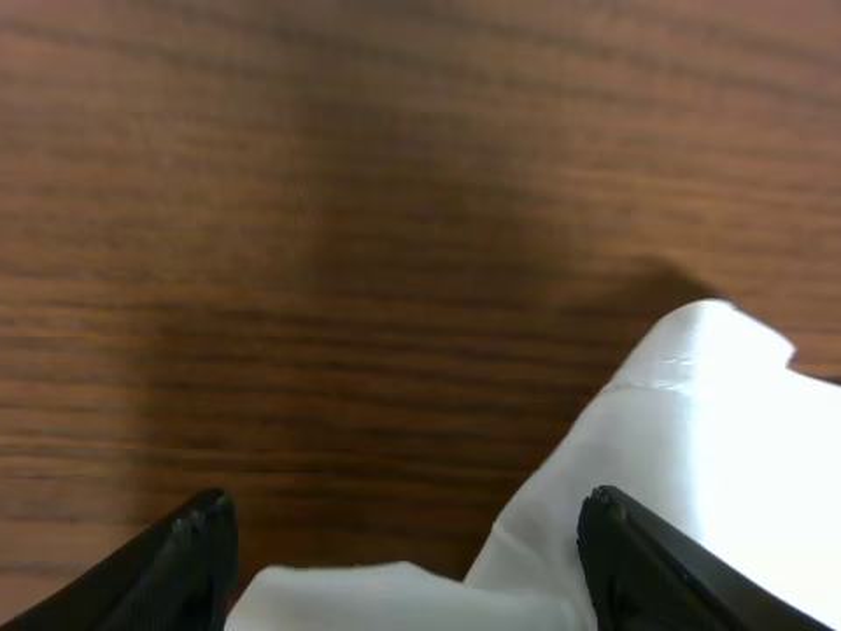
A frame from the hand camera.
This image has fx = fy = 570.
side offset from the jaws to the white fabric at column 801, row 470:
Right: 9 centimeters.
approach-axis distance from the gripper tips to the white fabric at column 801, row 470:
3 centimeters.
